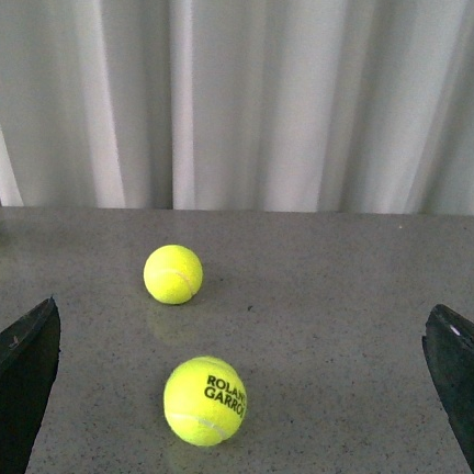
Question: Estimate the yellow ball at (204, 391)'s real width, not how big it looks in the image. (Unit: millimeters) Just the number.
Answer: 65

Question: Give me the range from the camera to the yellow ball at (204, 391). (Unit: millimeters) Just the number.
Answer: 332

